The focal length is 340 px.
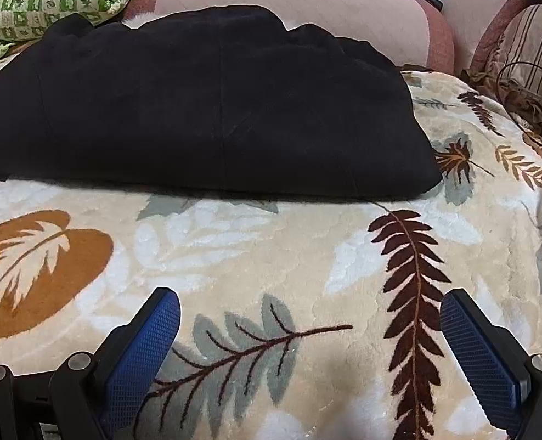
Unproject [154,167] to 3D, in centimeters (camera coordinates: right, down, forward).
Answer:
(-8.5, -3.7, 23.2)

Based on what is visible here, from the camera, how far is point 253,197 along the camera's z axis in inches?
10.46

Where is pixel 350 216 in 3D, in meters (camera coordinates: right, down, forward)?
(0.061, -0.002, 0.254)

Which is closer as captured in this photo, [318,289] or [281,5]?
[318,289]

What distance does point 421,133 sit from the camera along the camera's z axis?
28.0cm

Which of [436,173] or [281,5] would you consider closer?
[436,173]

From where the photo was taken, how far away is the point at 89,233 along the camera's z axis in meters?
0.21

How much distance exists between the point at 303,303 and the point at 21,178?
266 millimetres

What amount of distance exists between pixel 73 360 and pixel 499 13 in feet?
3.12

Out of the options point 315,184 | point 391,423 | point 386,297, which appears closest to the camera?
point 391,423

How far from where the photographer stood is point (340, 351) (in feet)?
0.52

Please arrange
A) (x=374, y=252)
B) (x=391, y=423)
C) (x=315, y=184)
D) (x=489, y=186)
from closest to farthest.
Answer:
(x=391, y=423), (x=374, y=252), (x=315, y=184), (x=489, y=186)

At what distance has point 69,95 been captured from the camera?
0.22 metres

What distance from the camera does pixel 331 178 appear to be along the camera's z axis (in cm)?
24.8

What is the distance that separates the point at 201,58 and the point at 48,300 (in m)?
0.21

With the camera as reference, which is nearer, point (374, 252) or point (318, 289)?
point (318, 289)

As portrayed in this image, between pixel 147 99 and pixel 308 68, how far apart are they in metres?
0.14

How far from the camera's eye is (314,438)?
0.410 feet

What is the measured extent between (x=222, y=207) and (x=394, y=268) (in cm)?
13.0

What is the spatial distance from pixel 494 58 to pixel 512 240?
2.134 feet

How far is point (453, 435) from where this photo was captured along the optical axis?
0.409 feet

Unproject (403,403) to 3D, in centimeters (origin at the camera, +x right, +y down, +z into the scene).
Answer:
(6.1, 9.1, 13.7)

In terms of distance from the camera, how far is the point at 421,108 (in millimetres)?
460
